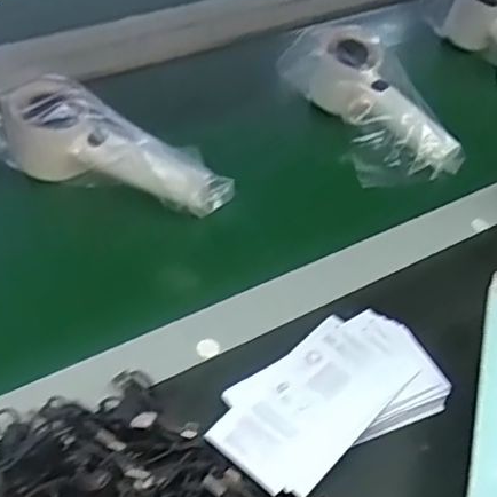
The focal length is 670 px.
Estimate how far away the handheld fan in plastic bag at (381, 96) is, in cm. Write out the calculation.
Edges: (311, 27), (432, 180)
True span ~ 17.8 cm
Apparent span = sqrt((432 - 311)**2 + (180 - 27)**2) = 195 px
Depth = focal length * true span / apparent span = 670 * 17.8 / 195 = 61.2 cm
